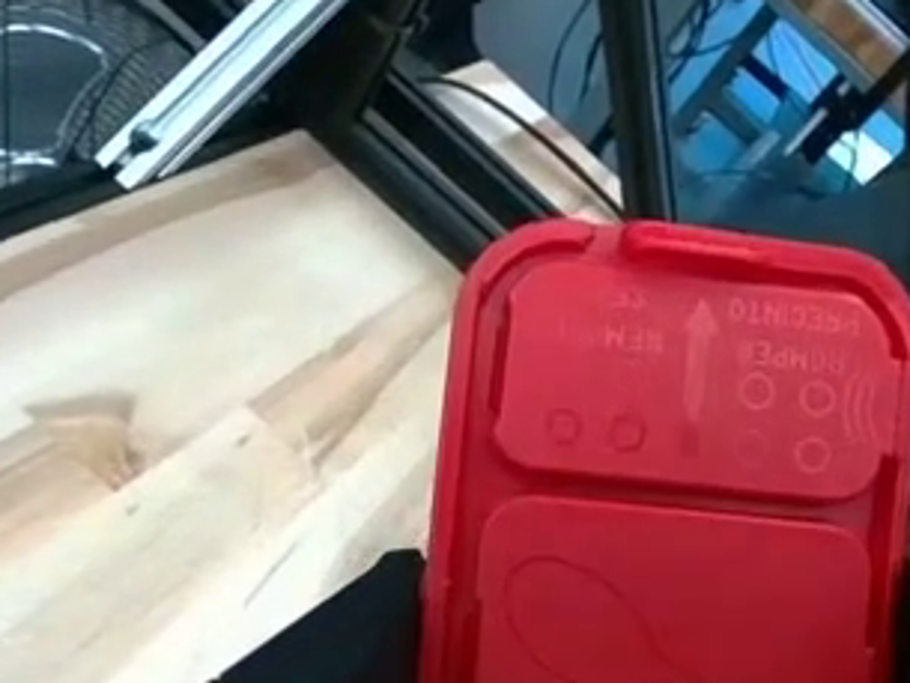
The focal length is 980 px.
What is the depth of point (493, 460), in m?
0.10
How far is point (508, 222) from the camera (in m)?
0.50
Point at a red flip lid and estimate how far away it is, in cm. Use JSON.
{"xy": [663, 550], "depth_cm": 9.4}
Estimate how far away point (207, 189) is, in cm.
41.3
